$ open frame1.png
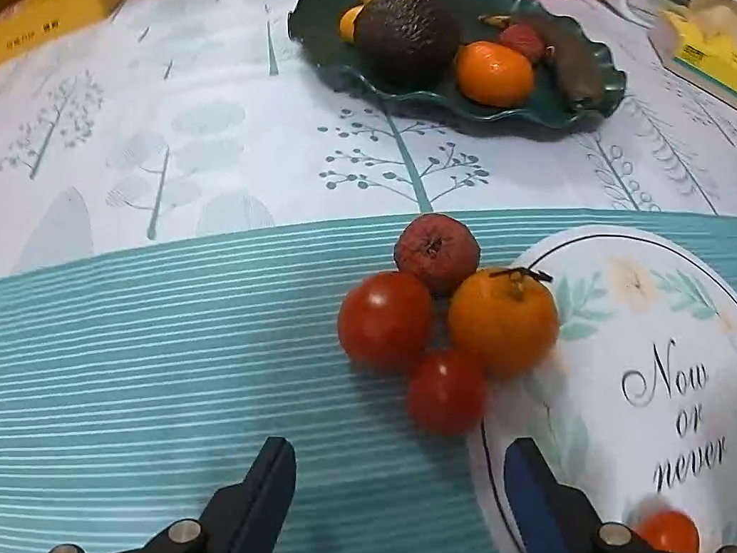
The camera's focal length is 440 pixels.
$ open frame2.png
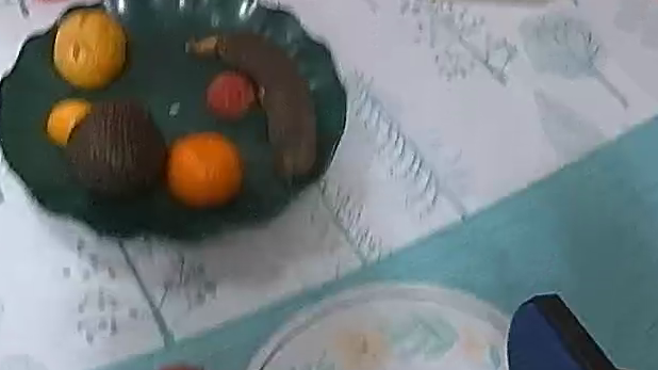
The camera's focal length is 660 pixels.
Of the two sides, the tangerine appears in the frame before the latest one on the right.
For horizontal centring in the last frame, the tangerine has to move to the right.
